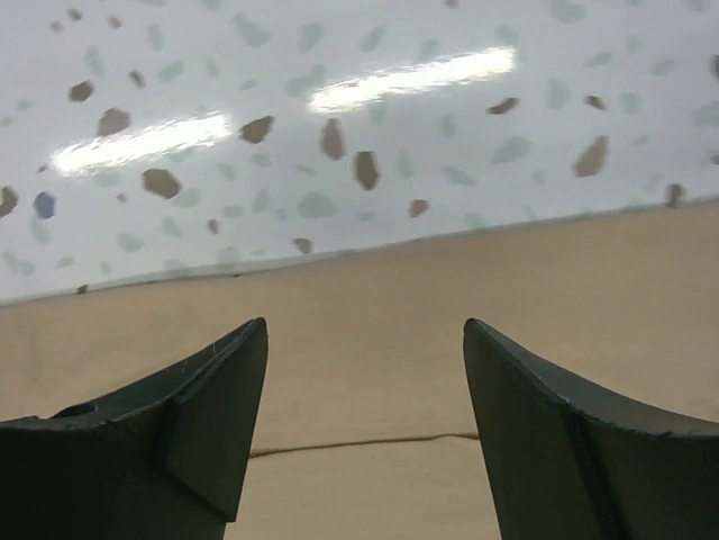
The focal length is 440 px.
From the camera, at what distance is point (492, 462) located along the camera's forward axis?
0.380 ft

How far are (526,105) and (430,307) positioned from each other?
0.118 metres

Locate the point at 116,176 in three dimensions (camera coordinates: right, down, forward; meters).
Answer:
(-0.138, -0.055, 0.240)

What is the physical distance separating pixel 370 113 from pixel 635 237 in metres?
0.157

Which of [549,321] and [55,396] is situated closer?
[549,321]

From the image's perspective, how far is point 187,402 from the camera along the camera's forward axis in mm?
84

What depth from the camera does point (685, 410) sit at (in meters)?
0.271

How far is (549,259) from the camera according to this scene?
0.244m

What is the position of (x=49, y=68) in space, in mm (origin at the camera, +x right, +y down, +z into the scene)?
(-163, -107, 224)

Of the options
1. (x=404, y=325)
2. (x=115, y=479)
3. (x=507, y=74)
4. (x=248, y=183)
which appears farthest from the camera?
(x=404, y=325)

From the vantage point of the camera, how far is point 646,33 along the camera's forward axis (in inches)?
8.10

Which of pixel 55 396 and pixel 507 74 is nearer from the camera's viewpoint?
pixel 507 74

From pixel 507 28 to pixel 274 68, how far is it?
11.4cm

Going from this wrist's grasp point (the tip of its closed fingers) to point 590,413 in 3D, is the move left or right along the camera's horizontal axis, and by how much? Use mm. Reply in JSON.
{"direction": "right", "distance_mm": 38}

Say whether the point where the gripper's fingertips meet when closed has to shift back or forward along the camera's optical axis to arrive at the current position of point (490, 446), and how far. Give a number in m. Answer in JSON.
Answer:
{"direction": "back", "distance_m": 0.032}

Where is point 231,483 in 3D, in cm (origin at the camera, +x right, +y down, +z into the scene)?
(-3.5, 5.2, 11.1)

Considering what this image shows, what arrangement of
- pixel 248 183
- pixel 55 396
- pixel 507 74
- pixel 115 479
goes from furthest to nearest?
pixel 55 396, pixel 248 183, pixel 507 74, pixel 115 479

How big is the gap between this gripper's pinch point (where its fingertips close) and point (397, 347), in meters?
0.121

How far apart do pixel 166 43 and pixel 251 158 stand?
0.067m

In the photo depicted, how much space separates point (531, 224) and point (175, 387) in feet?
0.666

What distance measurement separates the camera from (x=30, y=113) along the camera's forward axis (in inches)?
9.11

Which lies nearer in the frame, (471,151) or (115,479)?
(115,479)

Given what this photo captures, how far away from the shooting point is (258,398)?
0.138 metres

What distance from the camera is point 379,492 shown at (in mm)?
303

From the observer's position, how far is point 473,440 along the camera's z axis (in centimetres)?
28.6

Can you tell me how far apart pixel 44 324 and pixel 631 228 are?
0.350m

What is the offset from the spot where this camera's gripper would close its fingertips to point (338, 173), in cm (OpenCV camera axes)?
(-1.4, -7.2, 8.5)
